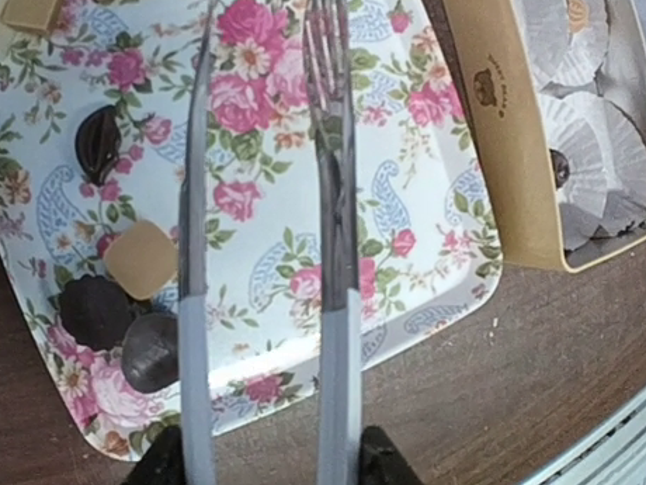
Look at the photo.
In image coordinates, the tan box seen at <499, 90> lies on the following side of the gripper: right.
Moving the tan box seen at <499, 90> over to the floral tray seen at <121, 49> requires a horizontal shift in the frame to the left.
